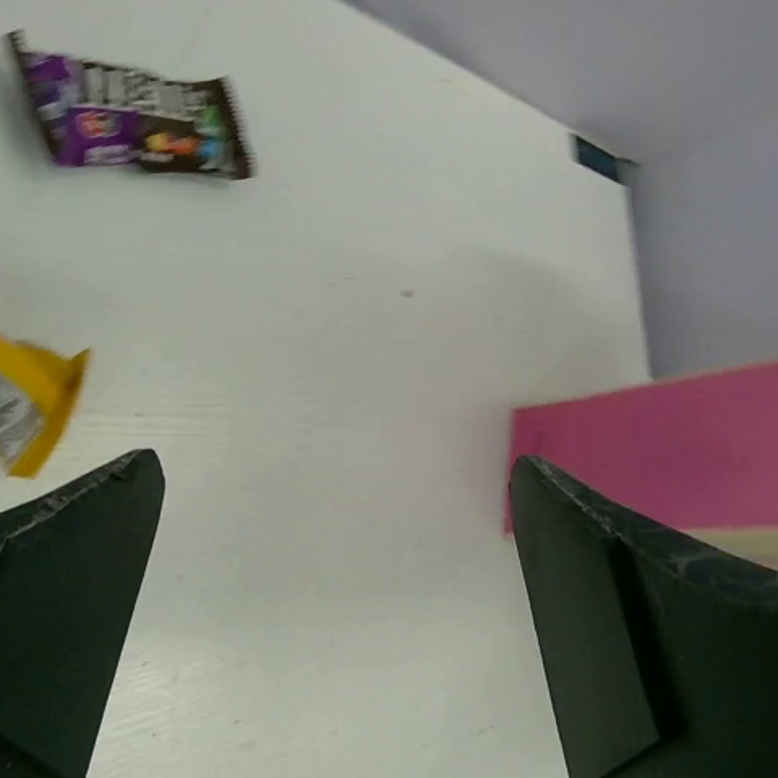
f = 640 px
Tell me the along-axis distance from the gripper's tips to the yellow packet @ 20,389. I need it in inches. Roughly 3.0 inches ahead of the tips.
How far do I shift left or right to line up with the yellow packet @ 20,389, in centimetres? Looks like 12.8 centimetres left.
